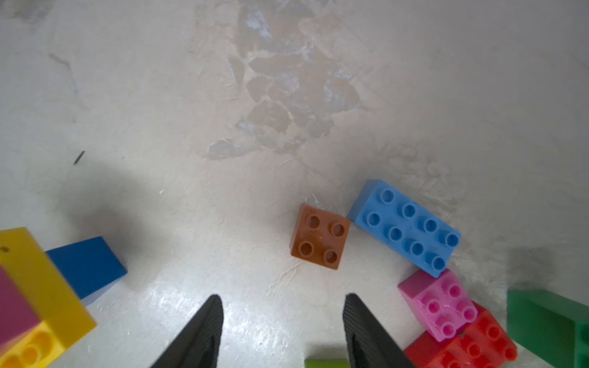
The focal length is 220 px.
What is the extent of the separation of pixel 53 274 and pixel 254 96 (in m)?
0.15

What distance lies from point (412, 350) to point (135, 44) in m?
0.29

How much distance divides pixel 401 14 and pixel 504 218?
162 millimetres

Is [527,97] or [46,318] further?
[527,97]

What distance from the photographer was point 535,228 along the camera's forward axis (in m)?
0.18

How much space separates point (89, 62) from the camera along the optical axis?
154 millimetres

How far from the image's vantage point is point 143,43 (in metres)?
0.16

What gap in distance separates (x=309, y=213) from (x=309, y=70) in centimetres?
9.8

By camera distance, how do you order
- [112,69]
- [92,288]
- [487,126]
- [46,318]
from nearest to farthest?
1. [46,318]
2. [92,288]
3. [112,69]
4. [487,126]

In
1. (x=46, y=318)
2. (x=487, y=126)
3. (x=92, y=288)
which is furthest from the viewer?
(x=487, y=126)

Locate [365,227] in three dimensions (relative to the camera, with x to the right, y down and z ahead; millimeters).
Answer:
(46, 26, 148)

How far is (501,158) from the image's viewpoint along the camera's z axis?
17.6cm

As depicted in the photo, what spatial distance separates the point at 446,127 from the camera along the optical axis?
0.17 metres

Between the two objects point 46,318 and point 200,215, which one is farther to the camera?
point 200,215

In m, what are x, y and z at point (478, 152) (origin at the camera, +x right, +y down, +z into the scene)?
(0.138, -0.022, 0.174)

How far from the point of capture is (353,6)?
0.17 metres

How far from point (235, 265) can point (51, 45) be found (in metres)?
0.20

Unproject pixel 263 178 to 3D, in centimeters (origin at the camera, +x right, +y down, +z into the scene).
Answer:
(-2.3, -0.4, 16.2)

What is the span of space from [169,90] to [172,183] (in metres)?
0.06

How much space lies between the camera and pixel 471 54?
17.5cm

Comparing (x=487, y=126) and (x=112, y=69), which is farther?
(x=487, y=126)

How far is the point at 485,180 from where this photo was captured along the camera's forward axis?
0.17m

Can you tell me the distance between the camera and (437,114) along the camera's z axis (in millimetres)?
173
